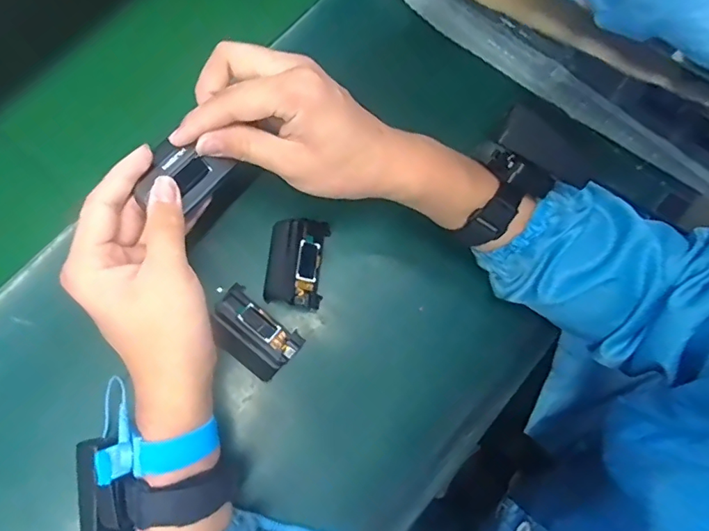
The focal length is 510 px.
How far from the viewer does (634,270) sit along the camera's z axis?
378 mm

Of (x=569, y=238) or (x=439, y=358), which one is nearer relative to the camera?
(x=569, y=238)

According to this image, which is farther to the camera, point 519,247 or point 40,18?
point 40,18

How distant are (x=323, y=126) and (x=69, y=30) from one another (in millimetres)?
546

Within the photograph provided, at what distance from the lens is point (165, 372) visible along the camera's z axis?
0.293 m

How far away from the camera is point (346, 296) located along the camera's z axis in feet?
1.397

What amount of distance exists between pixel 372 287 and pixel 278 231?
0.091 metres

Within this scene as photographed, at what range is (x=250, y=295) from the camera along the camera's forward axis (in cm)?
41.1

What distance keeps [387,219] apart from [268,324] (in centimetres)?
13.1

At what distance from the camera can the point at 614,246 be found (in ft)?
1.248

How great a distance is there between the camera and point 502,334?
0.432m

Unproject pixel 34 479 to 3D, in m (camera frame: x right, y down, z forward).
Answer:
(-0.240, 0.160, 0.357)

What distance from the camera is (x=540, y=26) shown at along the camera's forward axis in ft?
1.348

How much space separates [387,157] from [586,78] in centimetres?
23.3

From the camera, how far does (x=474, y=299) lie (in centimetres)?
43.3

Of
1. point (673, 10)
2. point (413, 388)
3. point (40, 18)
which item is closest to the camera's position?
point (673, 10)

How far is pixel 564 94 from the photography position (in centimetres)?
48.0

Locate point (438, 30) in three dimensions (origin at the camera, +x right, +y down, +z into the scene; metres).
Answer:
(0.075, -0.215, 0.478)

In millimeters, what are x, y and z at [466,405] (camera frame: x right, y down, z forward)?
(88, 113, 424)

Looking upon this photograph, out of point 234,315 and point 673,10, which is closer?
point 673,10

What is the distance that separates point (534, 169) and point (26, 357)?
40.1cm

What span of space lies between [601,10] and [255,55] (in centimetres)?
21.1

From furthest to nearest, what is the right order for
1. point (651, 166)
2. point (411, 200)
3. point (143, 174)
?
1. point (651, 166)
2. point (411, 200)
3. point (143, 174)
